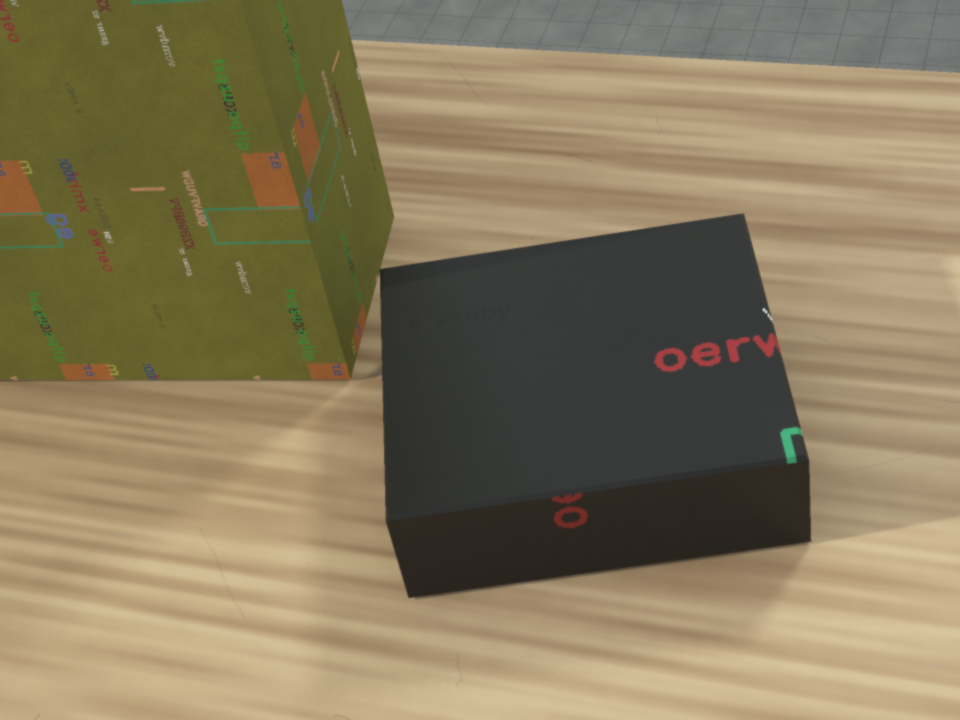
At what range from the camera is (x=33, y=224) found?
36.9 centimetres

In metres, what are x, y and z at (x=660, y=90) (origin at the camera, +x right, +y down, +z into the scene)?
(0.048, -0.071, 0.451)

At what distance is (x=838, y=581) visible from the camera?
33.1cm

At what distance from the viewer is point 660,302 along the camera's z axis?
0.356 m

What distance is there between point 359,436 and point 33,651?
0.083 m

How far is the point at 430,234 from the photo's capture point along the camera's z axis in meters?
0.424

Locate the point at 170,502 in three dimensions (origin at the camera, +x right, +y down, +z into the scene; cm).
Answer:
(-6.8, 3.1, 37.3)

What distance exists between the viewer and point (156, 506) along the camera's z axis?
373 millimetres

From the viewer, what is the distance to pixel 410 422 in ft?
1.124

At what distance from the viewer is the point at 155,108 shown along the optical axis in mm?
341

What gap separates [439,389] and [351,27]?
6.173ft

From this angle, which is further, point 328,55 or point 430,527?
point 328,55

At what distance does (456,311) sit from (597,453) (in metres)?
0.052

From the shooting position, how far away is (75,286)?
1.251 feet

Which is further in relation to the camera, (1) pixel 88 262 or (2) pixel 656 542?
(1) pixel 88 262

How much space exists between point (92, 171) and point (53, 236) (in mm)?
23

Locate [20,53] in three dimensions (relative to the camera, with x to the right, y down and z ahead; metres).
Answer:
(-0.090, -0.060, 0.336)

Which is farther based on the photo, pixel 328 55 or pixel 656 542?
pixel 328 55

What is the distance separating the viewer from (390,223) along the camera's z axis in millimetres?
426

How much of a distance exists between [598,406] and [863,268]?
0.089m
